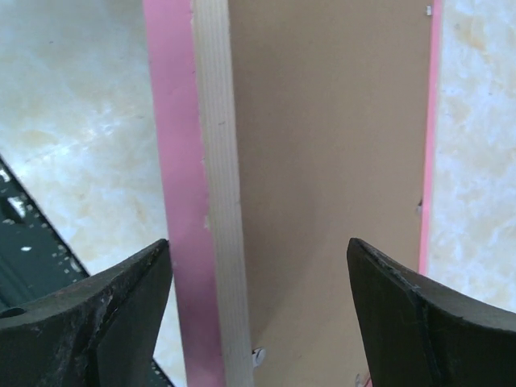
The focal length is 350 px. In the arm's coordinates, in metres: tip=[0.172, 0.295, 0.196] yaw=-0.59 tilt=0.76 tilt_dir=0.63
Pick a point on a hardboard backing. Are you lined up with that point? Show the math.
Hardboard backing: at (305, 159)
Where the gripper would land if lowered straight down: (255, 239)
Error right in the picture ~ 0.037 m
Error up in the picture ~ 0.033 m
Picture right, in the arm's axes = (cos(yaw), sin(yaw)) = (cos(-0.59), sin(-0.59)) = (0.831, -0.556)
Picture up, in the arm's axes = (-sin(yaw), cos(yaw)) = (0.556, 0.831)
Move = error right * picture right + error up * picture up = 0.037 * (0.831, -0.556) + 0.033 * (0.556, 0.831) = (0.049, 0.007) m
Target = tip + move = (0.172, 0.295) + (0.049, 0.007) = (0.221, 0.302) m
Distance to move = sqrt(0.049**2 + 0.007**2) = 0.049 m
Lined up (within 0.02 m)? 0.049 >= 0.02, so no
